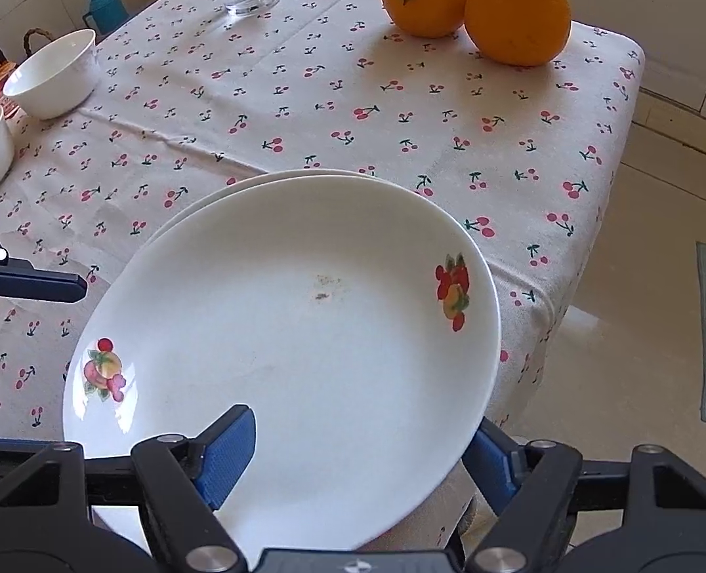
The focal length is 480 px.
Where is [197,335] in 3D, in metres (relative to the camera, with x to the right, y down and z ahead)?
(-0.067, 0.021, 0.204)

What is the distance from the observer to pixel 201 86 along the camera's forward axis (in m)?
0.381

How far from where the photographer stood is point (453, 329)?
16.9 centimetres

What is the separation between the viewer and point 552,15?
0.285 m

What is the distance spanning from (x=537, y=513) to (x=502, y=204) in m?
0.225

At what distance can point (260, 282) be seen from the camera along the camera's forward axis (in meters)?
0.214

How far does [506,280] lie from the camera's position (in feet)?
0.787

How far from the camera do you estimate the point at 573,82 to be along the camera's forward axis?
321 mm

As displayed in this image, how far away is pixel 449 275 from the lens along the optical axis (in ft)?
0.587

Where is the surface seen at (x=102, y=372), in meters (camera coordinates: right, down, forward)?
(-0.104, 0.035, 0.182)

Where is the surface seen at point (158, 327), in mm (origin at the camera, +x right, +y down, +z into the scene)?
(-86, 18, 204)

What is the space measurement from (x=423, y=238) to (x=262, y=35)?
33.4 centimetres

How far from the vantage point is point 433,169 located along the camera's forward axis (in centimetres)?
28.9

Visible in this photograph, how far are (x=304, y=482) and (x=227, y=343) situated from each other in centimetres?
7.1

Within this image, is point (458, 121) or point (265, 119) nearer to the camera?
point (458, 121)

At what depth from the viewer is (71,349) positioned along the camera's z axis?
25.8 cm

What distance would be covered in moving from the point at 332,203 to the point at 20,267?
155mm

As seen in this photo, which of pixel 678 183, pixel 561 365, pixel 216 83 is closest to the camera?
pixel 216 83

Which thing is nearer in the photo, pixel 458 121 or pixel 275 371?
pixel 275 371

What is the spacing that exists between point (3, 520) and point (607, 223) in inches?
40.92

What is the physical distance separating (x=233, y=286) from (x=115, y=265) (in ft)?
0.408

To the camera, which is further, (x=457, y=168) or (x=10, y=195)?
(x=10, y=195)

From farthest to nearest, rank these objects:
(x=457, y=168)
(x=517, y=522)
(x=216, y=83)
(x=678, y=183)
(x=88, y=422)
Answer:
1. (x=678, y=183)
2. (x=216, y=83)
3. (x=457, y=168)
4. (x=88, y=422)
5. (x=517, y=522)
